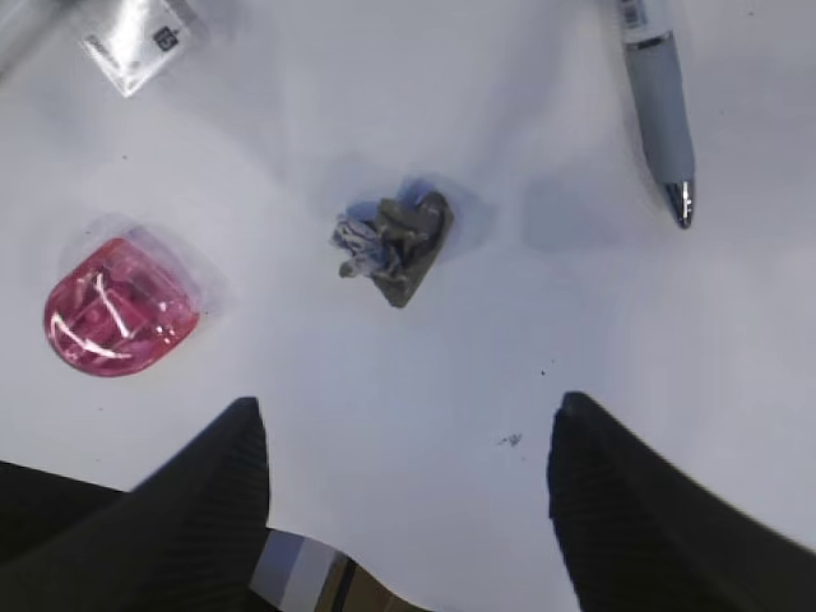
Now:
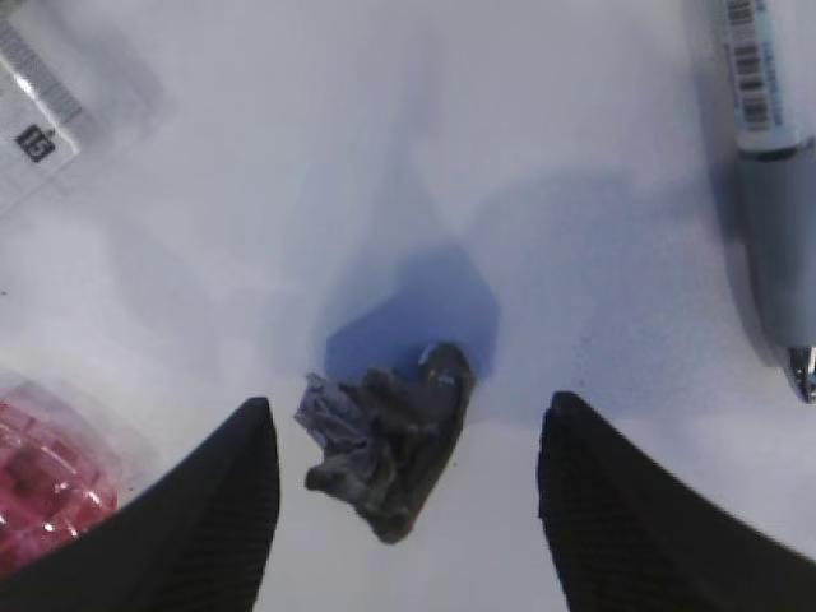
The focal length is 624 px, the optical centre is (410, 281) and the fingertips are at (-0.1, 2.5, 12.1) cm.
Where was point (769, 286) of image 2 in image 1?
[649, 139]
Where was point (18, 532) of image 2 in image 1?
[134, 328]
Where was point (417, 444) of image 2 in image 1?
[414, 244]
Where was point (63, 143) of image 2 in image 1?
[183, 39]
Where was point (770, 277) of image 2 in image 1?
[650, 132]
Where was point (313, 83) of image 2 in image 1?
out of view
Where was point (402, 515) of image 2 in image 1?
[403, 282]
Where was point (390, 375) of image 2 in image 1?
[396, 203]
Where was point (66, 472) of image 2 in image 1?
[167, 290]
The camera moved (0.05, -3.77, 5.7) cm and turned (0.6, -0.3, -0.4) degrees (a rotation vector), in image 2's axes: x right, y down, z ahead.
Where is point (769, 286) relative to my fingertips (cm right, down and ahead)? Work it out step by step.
In image 1: (649, 139)
Lens distortion: small
Corrected for the turn = (649, 139) rotated by (-0.6, 0.3, 0.4) degrees = (653, 147)
Parallax in y = 147 − 286 = -139 px
Pixels from centre = 147 − 281 = -134 px
Depth = (focal length × move down − pixels from centre × move ahead) / parallax = (624 × (-3.77) − (-134) × 5.7) / (-139) = (-2352.48 − (-763.8)) / (-139) = -1588.68 / (-139) = 11.4 cm
Right of the camera = (x − centre x) × depth / focal length = (769 − 410) × 11.4 / 624 = 6.6 cm
Down from the camera = (y − centre y) × depth / focal length = (286 − 281) × 11.4 / 624 = 0.1 cm
From the fingertips = (right, down, depth) − fingertips = (6.6, 0.1, 11.4) − (-0.1, 2.5, 12.1) = (6.7, -2.4, -0.7) cm
Between the fingers? no
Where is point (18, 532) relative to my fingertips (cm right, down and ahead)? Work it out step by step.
In image 1: (134, 328)
Lens distortion: small
Corrected for the turn = (134, 328) rotated by (-0.6, 0.3, 0.4) degrees = (137, 333)
Parallax in y = 333 − 532 = -199 px
Pixels from centre = 333 − 281 = 52 px
Depth = (focal length × move down − pixels from centre × move ahead) / parallax = (624 × (-3.77) − 52 × 5.7) / (-199) = (-2352.48 − 296.4) / (-199) = -2648.88 / (-199) = 13.3 cm
Right of the camera = (x − centre x) × depth / focal length = (18 − 410) × 13.3 / 624 = -8.4 cm
Down from the camera = (y − centre y) × depth / focal length = (532 − 281) × 13.3 / 624 = 5.3 cm
From the fingertips = (right, down, depth) − fingertips = (-8.4, 5.3, 13.3) − (-0.1, 2.5, 12.1) = (-8.3, 2.8, 1.2) cm
Between the fingers? no
